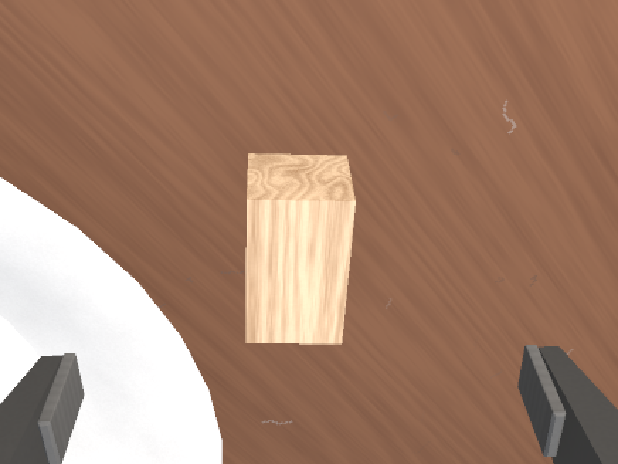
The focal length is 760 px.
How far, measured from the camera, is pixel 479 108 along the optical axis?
7.80 inches

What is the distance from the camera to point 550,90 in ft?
0.644

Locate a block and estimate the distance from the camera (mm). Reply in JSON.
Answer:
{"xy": [298, 247], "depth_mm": 191}

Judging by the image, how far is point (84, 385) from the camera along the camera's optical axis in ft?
0.774

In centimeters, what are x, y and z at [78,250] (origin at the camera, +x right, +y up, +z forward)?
(-5.8, -0.5, 19.1)

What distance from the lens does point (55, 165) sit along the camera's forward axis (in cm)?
20.1

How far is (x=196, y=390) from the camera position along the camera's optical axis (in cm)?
21.9

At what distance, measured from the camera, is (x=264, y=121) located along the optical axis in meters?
0.197

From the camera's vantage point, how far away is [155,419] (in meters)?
0.235

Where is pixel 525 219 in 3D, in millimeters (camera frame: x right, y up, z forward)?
(62, 4, 218)

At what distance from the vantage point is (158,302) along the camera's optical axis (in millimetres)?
229
